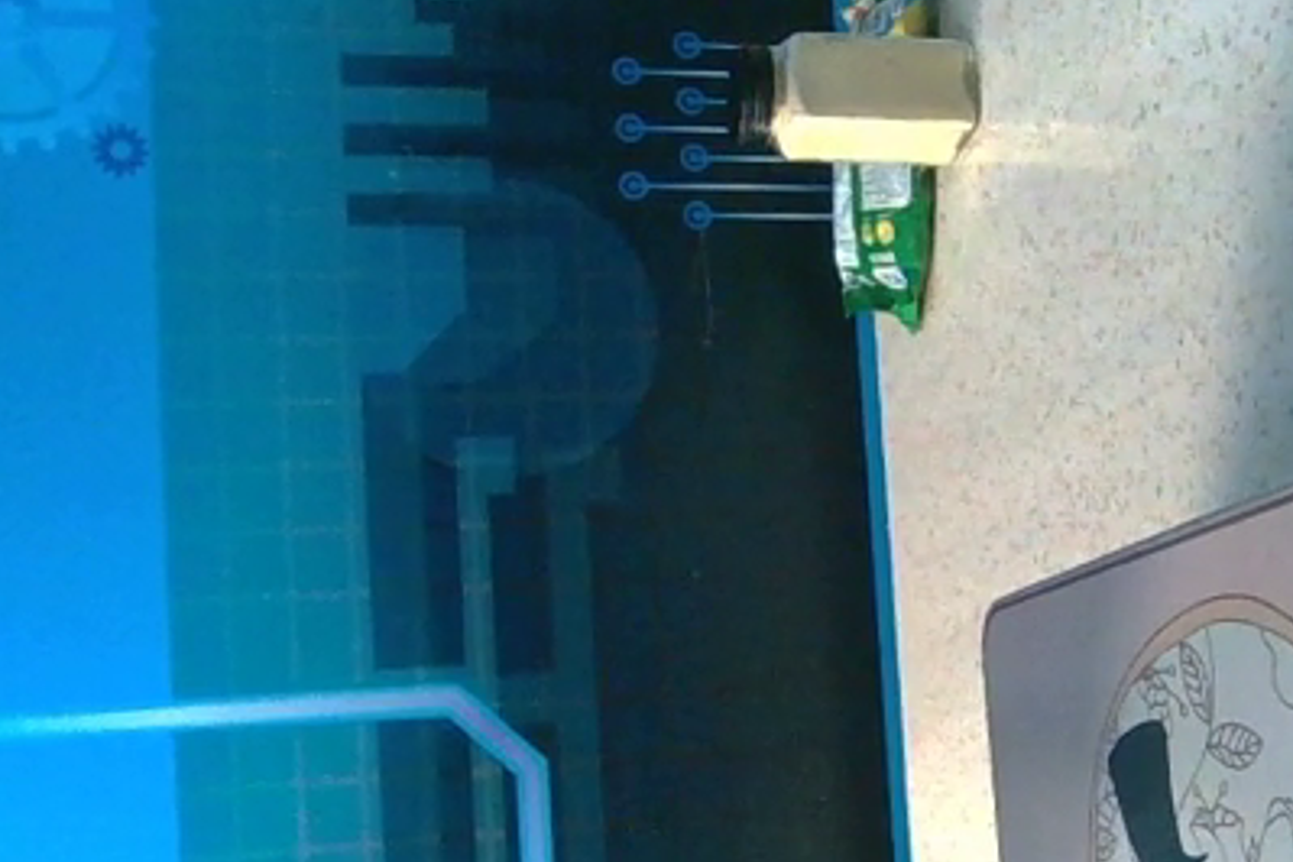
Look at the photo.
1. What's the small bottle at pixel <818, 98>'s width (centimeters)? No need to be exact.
about 5 cm
